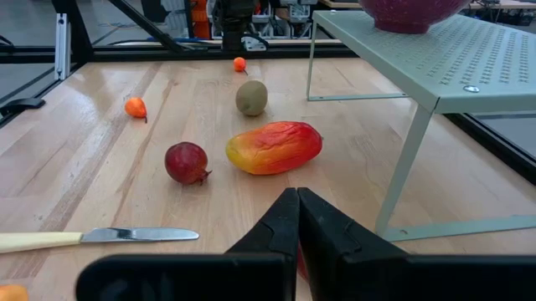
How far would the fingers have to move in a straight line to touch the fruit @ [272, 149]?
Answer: 21.0 centimeters
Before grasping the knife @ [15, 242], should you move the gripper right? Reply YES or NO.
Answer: NO
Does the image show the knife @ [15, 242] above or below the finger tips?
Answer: below
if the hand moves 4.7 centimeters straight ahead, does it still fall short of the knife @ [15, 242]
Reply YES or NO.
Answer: YES
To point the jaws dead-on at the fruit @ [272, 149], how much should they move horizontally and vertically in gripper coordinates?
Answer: left: 0.8 centimeters, then down: 5.4 centimeters
